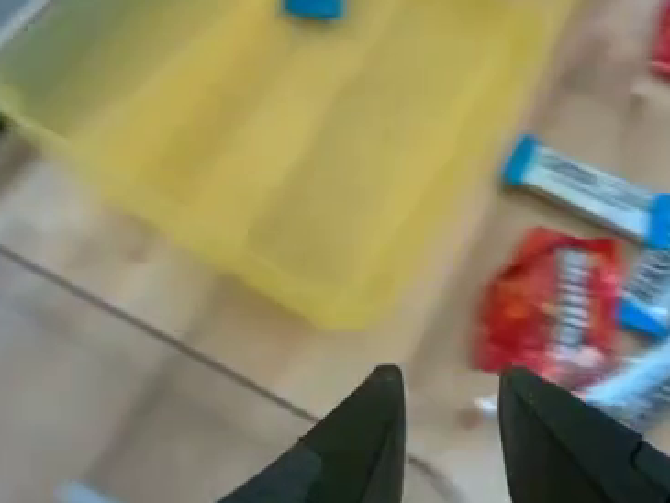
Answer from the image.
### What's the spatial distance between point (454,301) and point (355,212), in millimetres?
They're about 67 millimetres apart.

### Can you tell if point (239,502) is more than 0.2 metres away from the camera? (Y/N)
N

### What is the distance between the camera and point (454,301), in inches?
Estimated at 11 inches.

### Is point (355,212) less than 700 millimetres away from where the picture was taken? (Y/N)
Y

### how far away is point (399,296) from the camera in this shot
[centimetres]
About 29 centimetres from the camera.

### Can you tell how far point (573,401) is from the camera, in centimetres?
About 8 centimetres.

